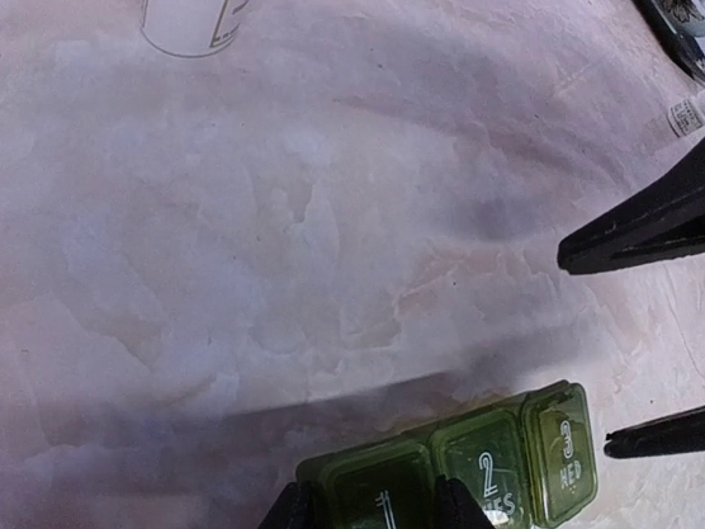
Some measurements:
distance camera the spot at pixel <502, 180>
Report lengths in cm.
The spot at pixel <502, 180> sits about 17.4 centimetres away.
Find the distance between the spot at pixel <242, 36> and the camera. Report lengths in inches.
5.6 inches.
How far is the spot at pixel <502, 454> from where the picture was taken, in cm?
That's 10.3 centimetres.
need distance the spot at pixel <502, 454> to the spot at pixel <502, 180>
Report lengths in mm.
My estimate is 112 millimetres.
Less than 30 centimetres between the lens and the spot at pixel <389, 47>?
Yes.
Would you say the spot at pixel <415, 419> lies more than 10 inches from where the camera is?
No.
